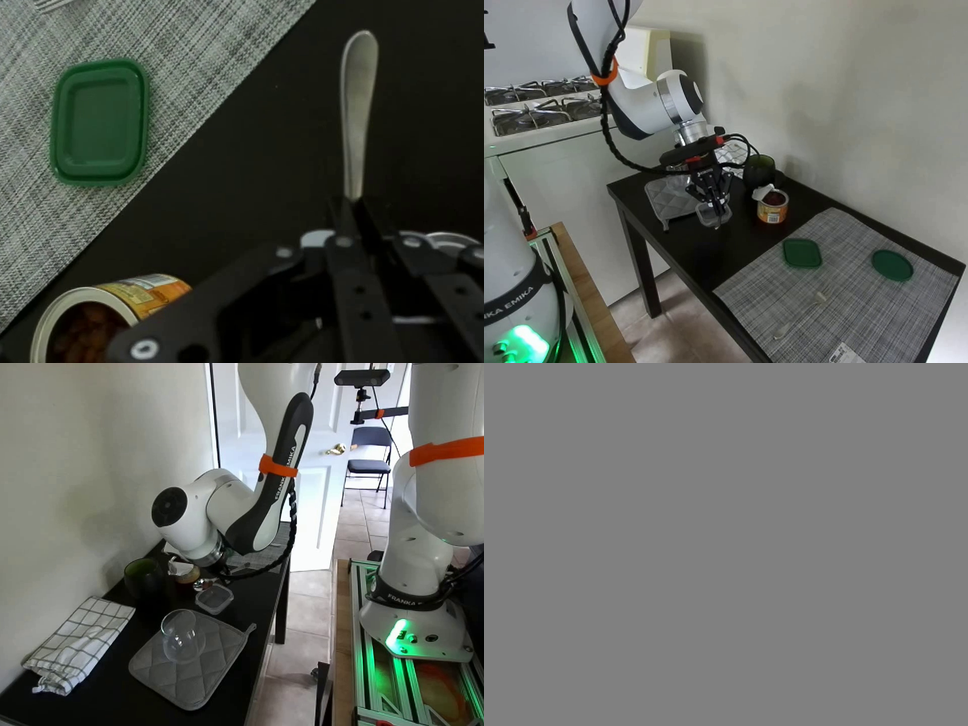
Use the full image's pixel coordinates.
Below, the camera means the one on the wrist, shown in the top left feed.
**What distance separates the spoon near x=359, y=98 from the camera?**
165 millimetres

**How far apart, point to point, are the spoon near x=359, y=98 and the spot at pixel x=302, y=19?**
114 millimetres

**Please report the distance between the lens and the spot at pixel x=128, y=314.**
217 millimetres

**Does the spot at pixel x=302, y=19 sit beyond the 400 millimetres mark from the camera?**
no

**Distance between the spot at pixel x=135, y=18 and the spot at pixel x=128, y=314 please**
214 millimetres

